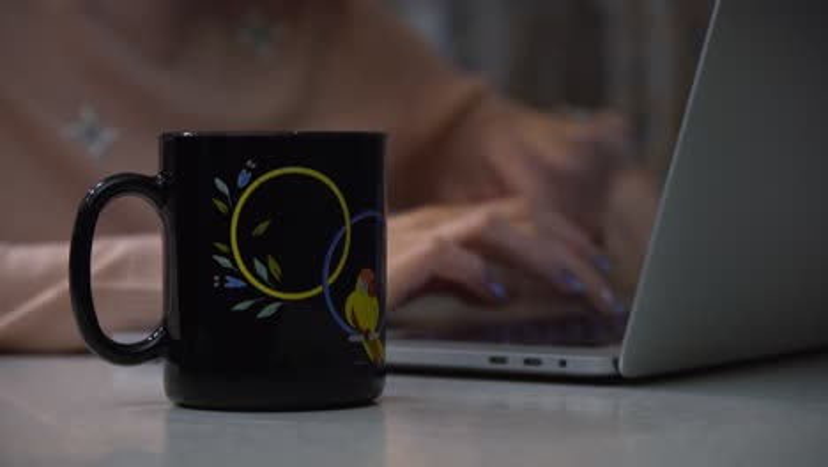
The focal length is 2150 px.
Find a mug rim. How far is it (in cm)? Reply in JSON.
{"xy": [271, 133], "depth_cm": 76.7}
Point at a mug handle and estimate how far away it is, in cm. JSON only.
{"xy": [84, 266], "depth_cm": 77.7}
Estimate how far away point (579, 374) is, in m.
0.875
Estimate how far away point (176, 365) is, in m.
0.791
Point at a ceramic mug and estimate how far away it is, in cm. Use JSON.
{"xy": [257, 269], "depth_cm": 77.0}
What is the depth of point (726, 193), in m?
0.843
